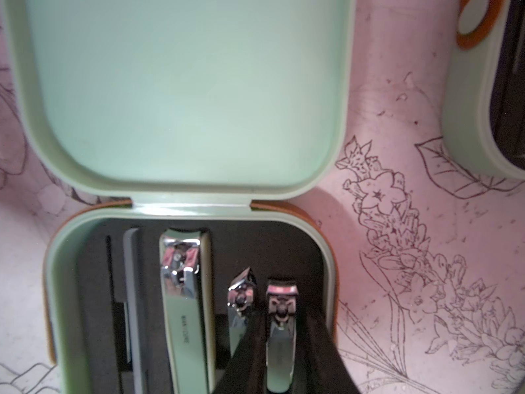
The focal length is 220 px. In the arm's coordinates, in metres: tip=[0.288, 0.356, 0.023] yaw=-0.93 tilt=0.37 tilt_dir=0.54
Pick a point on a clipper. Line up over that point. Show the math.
Clipper: at (282, 301)
Spot straight below the gripper: (285, 303)
Error right in the image ≈ -0.002 m
Error up in the image ≈ 0.012 m
Image right, in the arm's axes = (cos(yaw), sin(yaw)) = (cos(-0.93), sin(-0.93)) = (0.598, -0.802)
Image up, in the arm's axes = (-sin(yaw), cos(yaw)) = (0.802, 0.598)
Move = error right * image right + error up * image up = -0.002 * (0.598, -0.802) + 0.012 * (0.802, 0.598) = (0.008, 0.009) m
Target = tip + move = (0.288, 0.356) + (0.008, 0.009) = (0.296, 0.365) m
Length of the move = sqrt(0.008^2 + 0.009^2) = 0.012 m
Lined up already (within 0.02 m)? 0.012 < 0.02, so yes
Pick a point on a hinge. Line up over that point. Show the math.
Hinge: at (193, 205)
Spot straight below the gripper: (285, 303)
Error right in the image ≈ -0.035 m
Error up in the image ≈ 0.047 m
Image right, in the arm's axes = (cos(yaw), sin(yaw)) = (cos(-0.93), sin(-0.93)) = (0.598, -0.802)
Image up, in the arm's axes = (-sin(yaw), cos(yaw)) = (0.802, 0.598)
Move = error right * image right + error up * image up = -0.035 * (0.598, -0.802) + 0.047 * (0.802, 0.598) = (0.017, 0.056) m
Target = tip + move = (0.288, 0.356) + (0.017, 0.056) = (0.305, 0.412) m
Length of the move = sqrt(0.017^2 + 0.056^2) = 0.059 m
Lined up already (within 0.02 m)? 0.059 >= 0.02, so no
